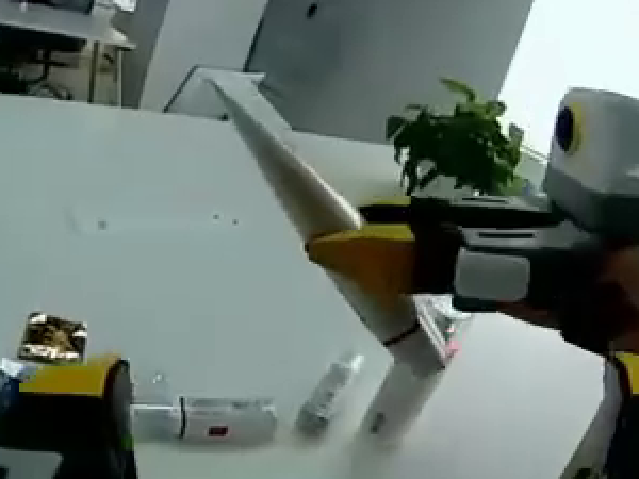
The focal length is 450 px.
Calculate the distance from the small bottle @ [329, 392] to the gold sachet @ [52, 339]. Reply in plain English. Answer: Close to 271 mm.
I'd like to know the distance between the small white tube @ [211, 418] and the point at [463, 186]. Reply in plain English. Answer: I'd say 875 mm.
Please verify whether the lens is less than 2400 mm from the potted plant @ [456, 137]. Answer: yes
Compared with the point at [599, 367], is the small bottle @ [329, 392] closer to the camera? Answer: yes
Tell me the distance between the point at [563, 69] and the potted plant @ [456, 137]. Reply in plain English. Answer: Straight line: 1722 mm.
